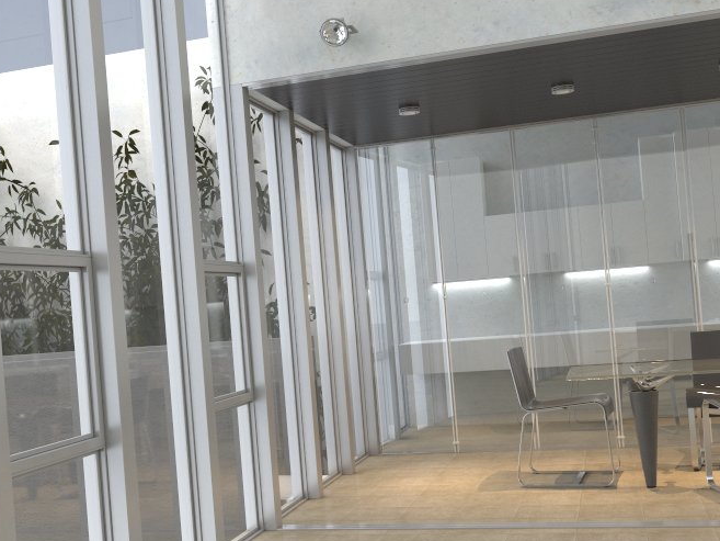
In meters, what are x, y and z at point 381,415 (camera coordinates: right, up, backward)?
(0.19, -1.26, -8.48)

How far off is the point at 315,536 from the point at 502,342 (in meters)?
3.16

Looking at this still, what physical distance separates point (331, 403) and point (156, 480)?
3108 mm

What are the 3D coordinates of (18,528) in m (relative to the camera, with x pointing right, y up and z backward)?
(-1.25, -0.94, -3.45)

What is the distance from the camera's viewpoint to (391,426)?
8450 millimetres

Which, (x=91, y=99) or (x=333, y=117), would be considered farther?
(x=333, y=117)

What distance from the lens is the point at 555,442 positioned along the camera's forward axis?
8118 mm

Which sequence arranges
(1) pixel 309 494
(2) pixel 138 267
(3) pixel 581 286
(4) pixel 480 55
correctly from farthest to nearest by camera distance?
(3) pixel 581 286 → (1) pixel 309 494 → (4) pixel 480 55 → (2) pixel 138 267

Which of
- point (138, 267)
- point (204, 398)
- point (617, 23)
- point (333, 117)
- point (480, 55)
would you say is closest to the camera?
point (138, 267)

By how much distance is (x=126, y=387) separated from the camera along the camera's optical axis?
412 centimetres

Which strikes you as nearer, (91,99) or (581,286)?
(91,99)

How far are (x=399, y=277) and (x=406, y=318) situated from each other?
36 cm

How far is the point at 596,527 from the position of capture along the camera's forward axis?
17.5ft

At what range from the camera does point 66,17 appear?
4.12m

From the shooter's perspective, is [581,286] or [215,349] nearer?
[215,349]

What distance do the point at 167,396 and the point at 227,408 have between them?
0.77 meters

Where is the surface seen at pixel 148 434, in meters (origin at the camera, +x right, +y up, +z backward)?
(-1.00, -0.77, -4.52)

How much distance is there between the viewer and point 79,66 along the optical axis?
4.11 m

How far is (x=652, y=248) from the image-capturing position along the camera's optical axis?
795 cm

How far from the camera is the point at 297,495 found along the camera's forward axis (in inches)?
259

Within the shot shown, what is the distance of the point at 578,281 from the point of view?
8.07 m

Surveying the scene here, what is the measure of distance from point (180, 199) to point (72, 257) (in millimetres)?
1115

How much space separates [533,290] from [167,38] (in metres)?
4.23
